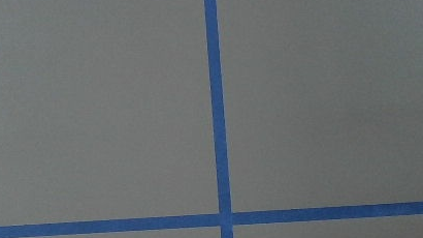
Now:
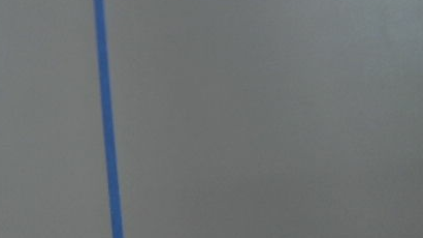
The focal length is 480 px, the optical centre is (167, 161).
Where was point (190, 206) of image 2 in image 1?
[305, 133]
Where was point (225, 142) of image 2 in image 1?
[349, 62]
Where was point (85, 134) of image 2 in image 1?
[188, 47]
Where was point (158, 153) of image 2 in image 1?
[271, 72]
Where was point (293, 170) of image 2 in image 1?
out of view
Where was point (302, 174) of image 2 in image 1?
out of view
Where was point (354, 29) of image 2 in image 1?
out of view
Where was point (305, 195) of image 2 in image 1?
out of view
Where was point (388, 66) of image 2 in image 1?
out of view
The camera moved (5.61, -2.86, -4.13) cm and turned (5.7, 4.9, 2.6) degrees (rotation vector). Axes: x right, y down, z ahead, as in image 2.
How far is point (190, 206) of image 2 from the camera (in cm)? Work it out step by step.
Same point in image 1: (305, 133)
Lens distortion: small
With the camera's turn undone = (305, 133) rotated by (-5.7, -4.9, -2.6) degrees = (261, 176)
Disparity in x = 261 - 190 = 71 px
Pixels from centre = 261 - 167 = 94 px
Depth = (focal length * move right - pixels from centre * move ahead) / disparity = (480 * 5.61 - 94 * (-4.13)) / 71 = (2692.8 - (-388.22)) / 71 = 3081.02 / 71 = 43.4 cm
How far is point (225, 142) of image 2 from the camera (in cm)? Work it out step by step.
Same point in image 1: (349, 62)
Lens distortion: small
With the camera's turn undone = (349, 62) rotated by (-5.7, -4.9, -2.6) degrees = (298, 106)
Disparity in x = 298 - 225 = 73 px
Pixels from centre = 298 - 167 = 131 px
Depth = (focal length * move right - pixels from centre * move ahead) / disparity = (480 * 5.61 - 131 * (-4.13)) / 73 = (2692.8 - (-541.03)) / 73 = 3233.83 / 73 = 44.3 cm
